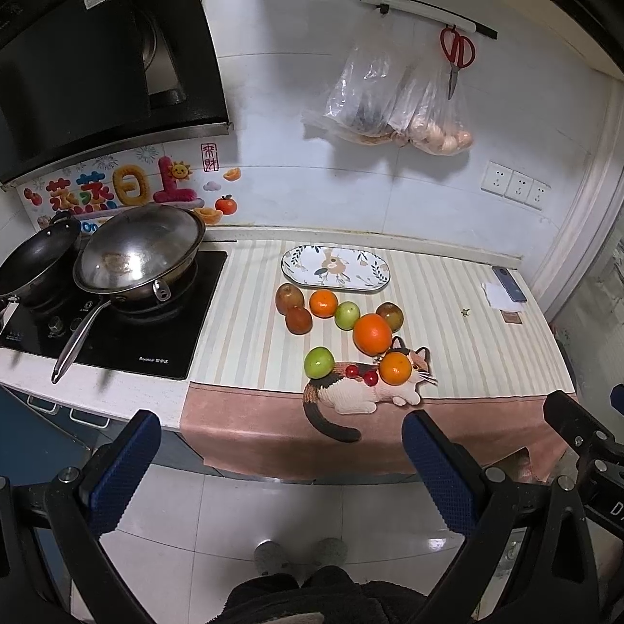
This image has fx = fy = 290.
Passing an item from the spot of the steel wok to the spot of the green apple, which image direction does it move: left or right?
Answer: right
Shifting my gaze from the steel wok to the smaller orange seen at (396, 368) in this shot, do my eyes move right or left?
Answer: right
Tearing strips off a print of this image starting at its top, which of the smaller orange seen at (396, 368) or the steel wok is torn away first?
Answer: the steel wok
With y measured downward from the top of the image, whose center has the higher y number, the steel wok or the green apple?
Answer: the green apple
